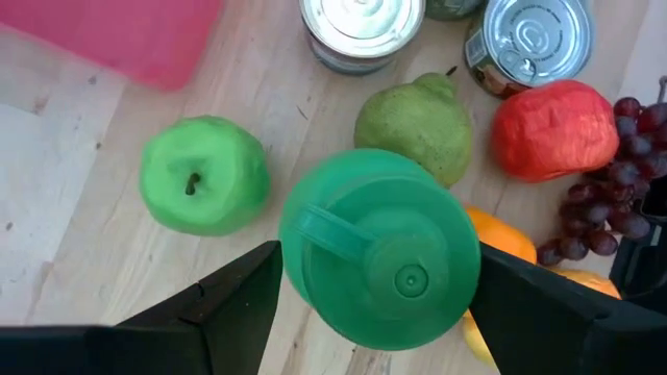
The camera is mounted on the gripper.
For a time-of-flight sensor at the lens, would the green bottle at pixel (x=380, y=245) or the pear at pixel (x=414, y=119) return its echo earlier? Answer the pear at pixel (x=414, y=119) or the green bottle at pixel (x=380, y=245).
the green bottle

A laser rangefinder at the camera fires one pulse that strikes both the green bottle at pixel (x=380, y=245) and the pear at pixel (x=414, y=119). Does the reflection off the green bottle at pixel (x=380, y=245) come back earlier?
yes

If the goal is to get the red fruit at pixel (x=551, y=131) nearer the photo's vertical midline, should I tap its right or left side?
right

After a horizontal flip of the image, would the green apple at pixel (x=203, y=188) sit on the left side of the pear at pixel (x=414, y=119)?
no

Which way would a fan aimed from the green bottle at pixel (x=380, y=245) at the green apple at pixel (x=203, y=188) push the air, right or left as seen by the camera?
left

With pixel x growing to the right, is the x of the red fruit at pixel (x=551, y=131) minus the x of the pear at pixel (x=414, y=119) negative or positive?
positive

